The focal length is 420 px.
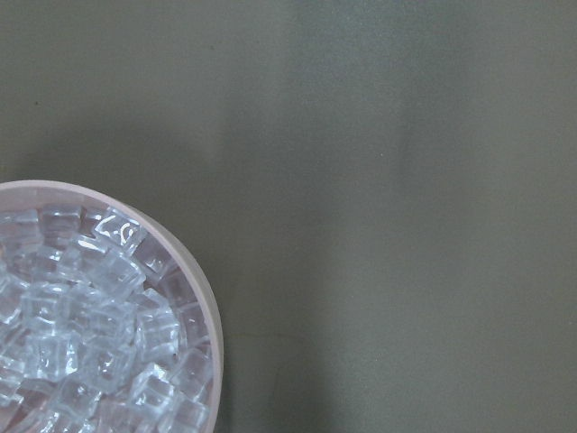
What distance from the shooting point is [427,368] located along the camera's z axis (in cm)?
29.9

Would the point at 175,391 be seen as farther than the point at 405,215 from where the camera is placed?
No

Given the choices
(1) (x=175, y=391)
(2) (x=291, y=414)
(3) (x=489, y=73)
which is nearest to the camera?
(1) (x=175, y=391)

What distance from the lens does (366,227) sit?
0.984 feet

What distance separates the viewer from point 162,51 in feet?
1.02

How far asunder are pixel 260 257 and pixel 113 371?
0.12m

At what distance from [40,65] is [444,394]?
39.0cm

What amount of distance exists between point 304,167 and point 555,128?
0.17m

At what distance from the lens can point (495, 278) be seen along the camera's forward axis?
292mm

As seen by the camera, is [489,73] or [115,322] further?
[489,73]

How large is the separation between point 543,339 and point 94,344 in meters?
0.30

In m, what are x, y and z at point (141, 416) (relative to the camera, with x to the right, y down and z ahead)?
(-0.092, 0.125, 0.258)

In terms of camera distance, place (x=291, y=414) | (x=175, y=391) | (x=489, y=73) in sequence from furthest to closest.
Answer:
(x=291, y=414), (x=489, y=73), (x=175, y=391)

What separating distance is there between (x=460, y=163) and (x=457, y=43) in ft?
0.27

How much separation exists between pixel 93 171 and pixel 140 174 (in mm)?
38

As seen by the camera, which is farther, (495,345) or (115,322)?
(495,345)

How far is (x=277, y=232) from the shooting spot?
1.006ft

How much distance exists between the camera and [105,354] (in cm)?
25.6

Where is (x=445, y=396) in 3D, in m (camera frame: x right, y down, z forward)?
(0.112, 0.130, 0.298)

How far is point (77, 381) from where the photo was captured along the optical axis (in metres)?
0.25

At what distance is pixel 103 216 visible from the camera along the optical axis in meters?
0.24

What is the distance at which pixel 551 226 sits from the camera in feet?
0.94

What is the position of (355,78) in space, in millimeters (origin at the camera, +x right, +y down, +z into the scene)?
(47, -97, 297)
